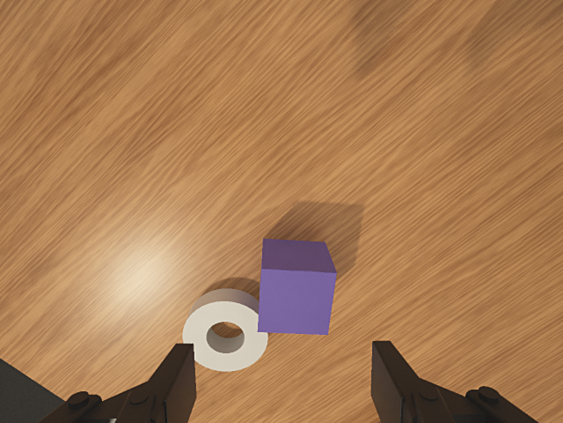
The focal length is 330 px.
Q1. The block located at [296, 287] — depth? Round it.
A1. 23 cm

Q2. How much more depth does the spot at [463, 389] have than the spot at [47, 256]? Round it.
A2. 6 cm

Q3. Which of the spot at [210, 55] or the spot at [541, 365] is the shorter distance from the camera?
A3. the spot at [210, 55]

Q4. Compare the spot at [318, 413] with the spot at [0, 54]: which one is closer to the camera?
A4. the spot at [0, 54]

Q5. So how far is the block located at [296, 287] from the spot at [463, 389]? Round it.
A5. 23 cm

Q6. Quick one: depth of the spot at [159, 16]? Round it.
A6. 22 cm

